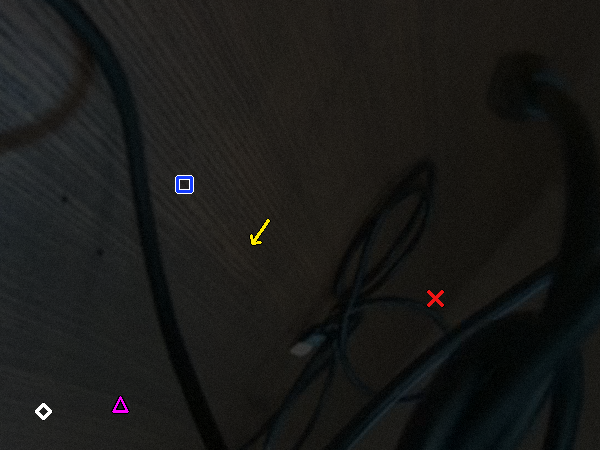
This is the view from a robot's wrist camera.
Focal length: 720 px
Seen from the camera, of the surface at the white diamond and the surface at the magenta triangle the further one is the surface at the magenta triangle.
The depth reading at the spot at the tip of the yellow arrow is 362 mm.
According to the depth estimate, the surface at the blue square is 283 mm from the camera.
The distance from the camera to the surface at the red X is 831 mm.
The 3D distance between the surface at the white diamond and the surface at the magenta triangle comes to 58 mm.
